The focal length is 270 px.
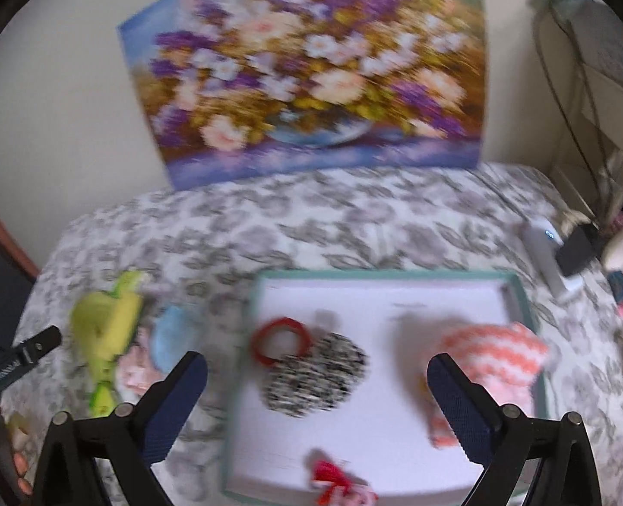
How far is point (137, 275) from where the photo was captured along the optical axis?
32.8 cm

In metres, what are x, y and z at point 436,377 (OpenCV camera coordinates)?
(0.050, 0.048, 0.088)

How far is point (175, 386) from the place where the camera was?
7.4 cm

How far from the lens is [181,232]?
1.340 ft

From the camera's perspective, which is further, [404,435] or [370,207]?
[370,207]

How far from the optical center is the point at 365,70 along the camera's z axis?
1.053 feet

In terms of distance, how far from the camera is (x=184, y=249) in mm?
380

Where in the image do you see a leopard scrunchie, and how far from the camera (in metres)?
(314, 378), 0.205 metres

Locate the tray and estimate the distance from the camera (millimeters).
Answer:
(522, 300), 218 millimeters

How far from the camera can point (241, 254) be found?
0.350m

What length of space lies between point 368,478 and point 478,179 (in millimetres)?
459

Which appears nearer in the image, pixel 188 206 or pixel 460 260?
pixel 460 260

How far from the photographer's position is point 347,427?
197mm

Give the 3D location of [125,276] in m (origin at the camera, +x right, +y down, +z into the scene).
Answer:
(-0.288, 0.029, 0.336)

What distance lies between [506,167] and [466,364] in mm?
454

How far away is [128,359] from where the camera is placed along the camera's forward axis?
0.230 metres

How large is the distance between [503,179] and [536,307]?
0.858 ft

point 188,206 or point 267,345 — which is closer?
point 267,345

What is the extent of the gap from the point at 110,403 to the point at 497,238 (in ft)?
1.789
